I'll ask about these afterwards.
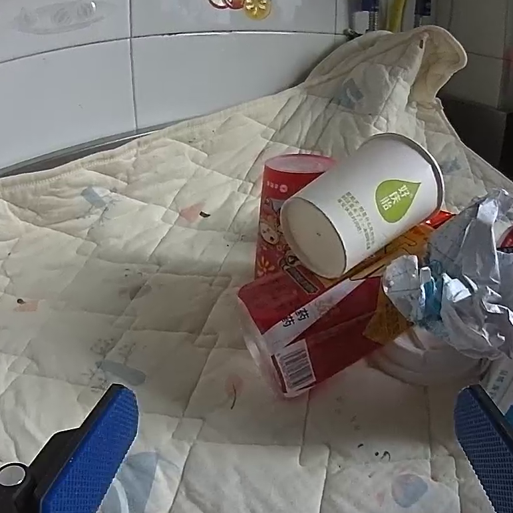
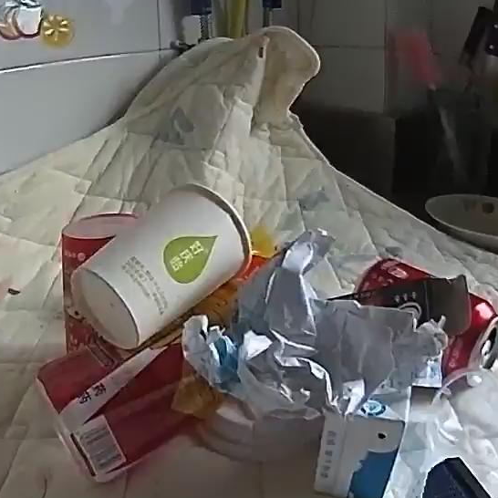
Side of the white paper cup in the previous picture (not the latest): right.
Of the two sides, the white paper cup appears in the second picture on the left.
